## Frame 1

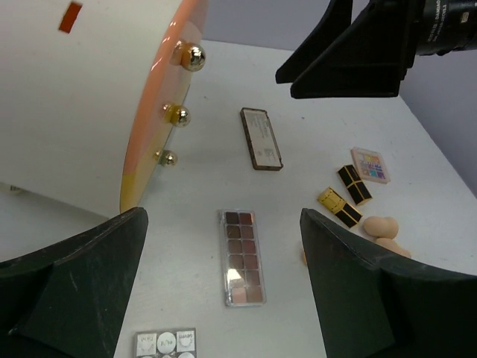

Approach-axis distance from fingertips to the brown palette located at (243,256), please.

91 millimeters

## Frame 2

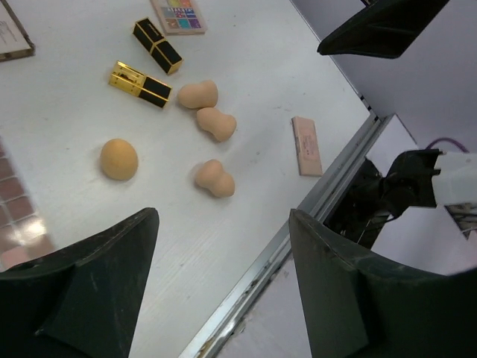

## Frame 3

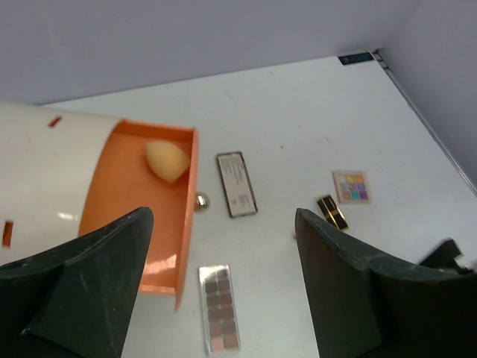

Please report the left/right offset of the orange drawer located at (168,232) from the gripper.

65 millimeters to the left

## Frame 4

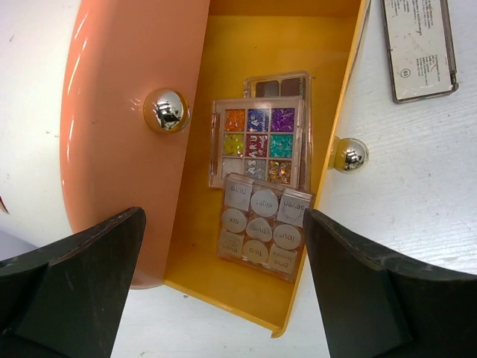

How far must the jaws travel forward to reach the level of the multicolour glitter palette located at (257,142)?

83 millimeters

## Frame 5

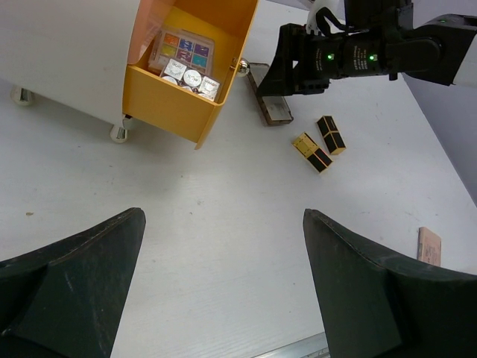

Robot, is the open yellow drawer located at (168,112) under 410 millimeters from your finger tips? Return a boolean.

True

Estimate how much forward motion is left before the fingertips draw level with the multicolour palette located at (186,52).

264 millimeters

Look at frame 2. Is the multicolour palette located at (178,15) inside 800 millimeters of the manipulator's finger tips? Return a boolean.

True

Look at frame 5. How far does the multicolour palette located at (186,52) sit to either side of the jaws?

53 millimeters to the left

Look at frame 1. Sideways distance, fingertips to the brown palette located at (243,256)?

19 millimeters to the right

